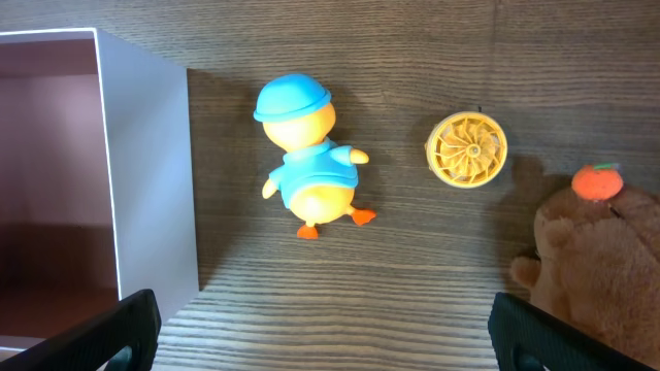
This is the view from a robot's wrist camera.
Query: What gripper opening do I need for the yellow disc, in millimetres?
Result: 54
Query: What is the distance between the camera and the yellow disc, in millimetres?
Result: 217
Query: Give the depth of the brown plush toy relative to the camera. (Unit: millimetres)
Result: 184
